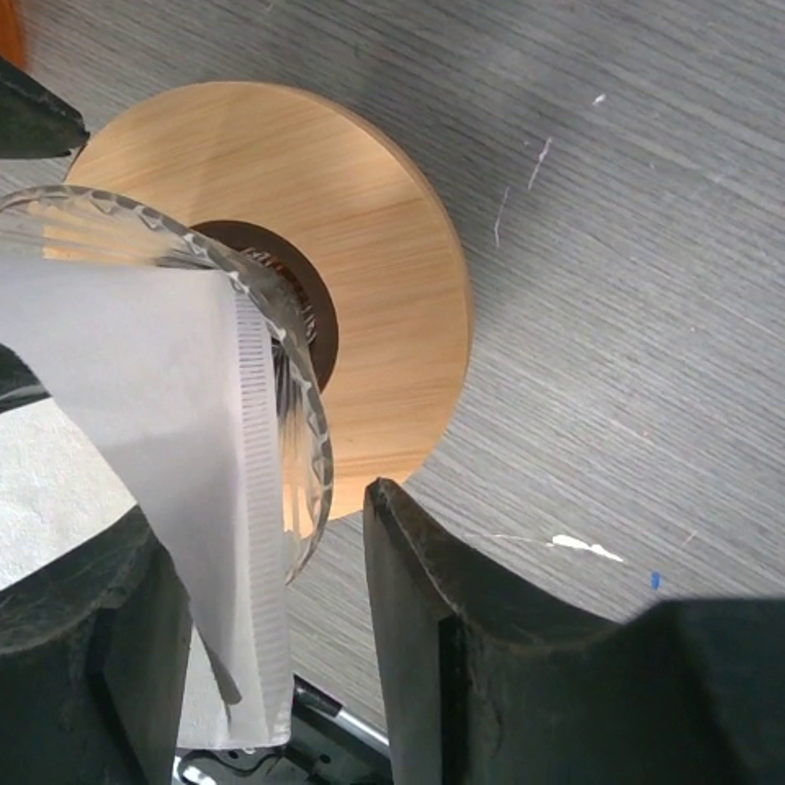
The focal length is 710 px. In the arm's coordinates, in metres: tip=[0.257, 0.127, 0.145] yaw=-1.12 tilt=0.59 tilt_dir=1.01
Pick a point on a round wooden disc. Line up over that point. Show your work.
Round wooden disc: pixel (234, 151)
Going straight down, the gripper lands at: (335, 416)
Offset right in the image: about -0.025 m
Offset up in the image: about 0.065 m
Image right, in the arm's axes = (cos(yaw), sin(yaw)) = (cos(-1.12), sin(-1.12)) = (0.436, -0.900)
Image up, in the arm's axes = (-sin(yaw), cos(yaw)) = (0.900, 0.436)
Move = offset right * image right + offset up * image up = -0.025 * (0.436, -0.900) + 0.065 * (0.900, 0.436) = (0.048, 0.051) m
Target = tip + move = (0.257, 0.127) + (0.048, 0.051) = (0.305, 0.178) m
Length of the move = sqrt(0.048^2 + 0.051^2) = 0.070 m
Lined up to begin with (within 0.02 m)? 0.070 >= 0.02, so no
